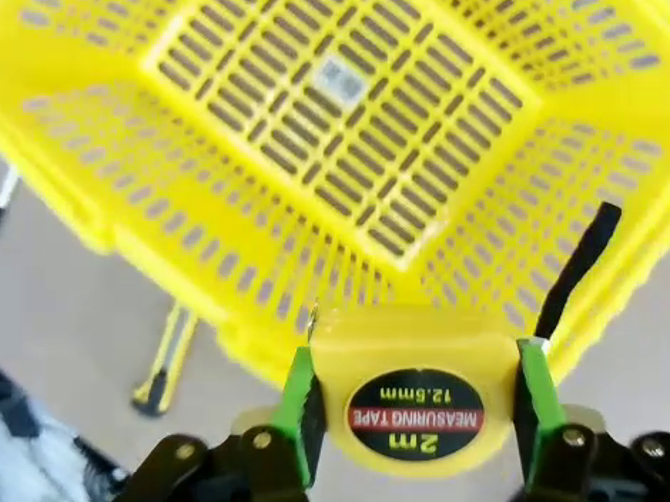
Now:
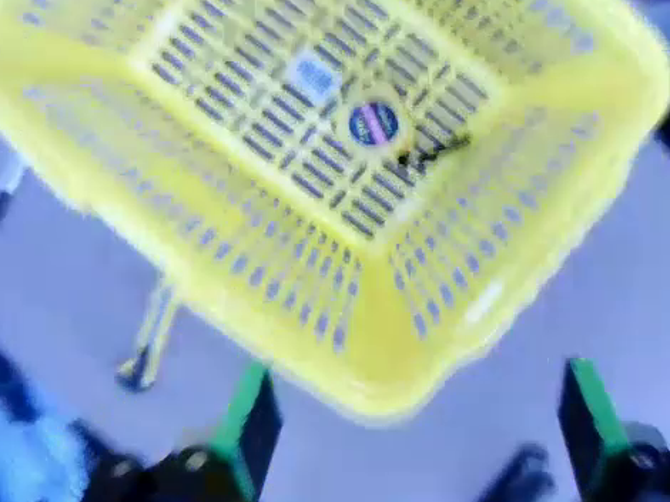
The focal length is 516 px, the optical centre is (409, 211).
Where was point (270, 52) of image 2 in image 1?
[290, 52]
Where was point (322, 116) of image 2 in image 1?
[348, 124]
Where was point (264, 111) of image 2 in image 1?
[284, 118]
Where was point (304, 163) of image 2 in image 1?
[329, 176]
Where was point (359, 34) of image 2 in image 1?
[389, 35]
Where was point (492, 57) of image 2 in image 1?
[532, 64]
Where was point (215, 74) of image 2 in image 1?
[229, 75]
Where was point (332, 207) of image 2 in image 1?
[360, 225]
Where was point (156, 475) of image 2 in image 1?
on the gripper
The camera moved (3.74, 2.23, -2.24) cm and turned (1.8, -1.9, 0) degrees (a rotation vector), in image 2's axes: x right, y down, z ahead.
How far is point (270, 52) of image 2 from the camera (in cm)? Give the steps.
Same point in image 1: (290, 52)
Lens distortion: too large to triangulate
Depth by eye ≈ 40.1 cm
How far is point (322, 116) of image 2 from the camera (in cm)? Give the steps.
Same point in image 1: (348, 124)
Lens distortion: small
Without the rotation = (348, 124) rotated by (-1.8, 1.9, 0) degrees = (366, 141)
Disparity in x = 366 − 322 = 44 px
Pixels from centre = 366 − 409 = -43 px
Depth = (focal length × move right − pixels from centre × move ahead) ÷ disparity = (516 × 3.74 − (-43) × (-2.24)) ÷ 44 = (1929.84 − 96.32) ÷ 44 = 1833.52 ÷ 44 = 41.7 cm
